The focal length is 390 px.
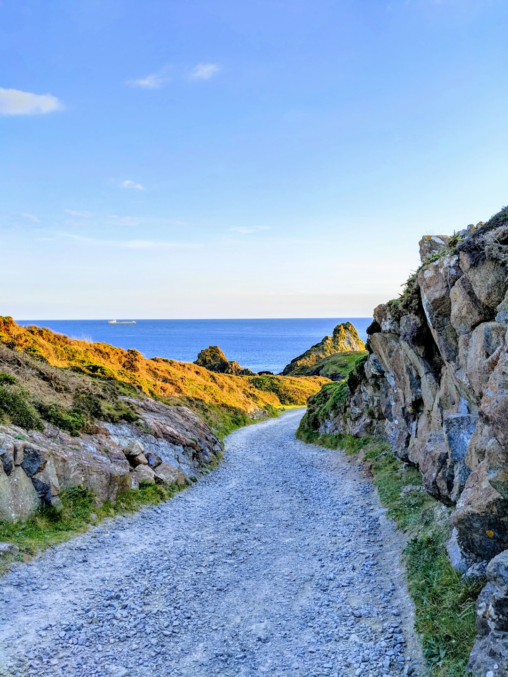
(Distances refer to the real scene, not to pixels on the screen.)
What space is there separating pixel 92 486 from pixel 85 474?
0.58 meters

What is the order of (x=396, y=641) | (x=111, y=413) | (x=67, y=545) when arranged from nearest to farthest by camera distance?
(x=396, y=641) → (x=67, y=545) → (x=111, y=413)

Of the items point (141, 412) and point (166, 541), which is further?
point (141, 412)

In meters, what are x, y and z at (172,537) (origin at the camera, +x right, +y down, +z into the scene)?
(-3.03, 7.43, 14.55)

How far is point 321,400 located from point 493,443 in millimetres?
33765

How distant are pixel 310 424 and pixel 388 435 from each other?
61.5ft

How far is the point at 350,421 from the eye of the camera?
30641 mm

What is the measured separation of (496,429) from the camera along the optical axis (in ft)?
24.4

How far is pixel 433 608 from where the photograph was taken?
8258mm

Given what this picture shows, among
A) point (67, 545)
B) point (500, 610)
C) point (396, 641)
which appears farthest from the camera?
point (67, 545)

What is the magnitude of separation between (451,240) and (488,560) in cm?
896

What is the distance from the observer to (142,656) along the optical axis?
8.30 meters

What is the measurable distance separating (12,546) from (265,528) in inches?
340

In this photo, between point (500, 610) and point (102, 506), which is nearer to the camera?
point (500, 610)

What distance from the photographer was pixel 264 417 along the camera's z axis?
185ft

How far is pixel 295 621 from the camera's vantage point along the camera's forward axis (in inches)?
368

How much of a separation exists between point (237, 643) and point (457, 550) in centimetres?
537

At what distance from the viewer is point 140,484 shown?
18.7 metres

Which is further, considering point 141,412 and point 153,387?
point 153,387

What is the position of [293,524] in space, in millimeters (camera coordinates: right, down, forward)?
(1573, 7450, 15586)

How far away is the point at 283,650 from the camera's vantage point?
841 centimetres

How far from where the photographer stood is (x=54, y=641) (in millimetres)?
8461

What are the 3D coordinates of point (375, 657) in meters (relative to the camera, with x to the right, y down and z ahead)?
(2.46, 6.44, 7.87)
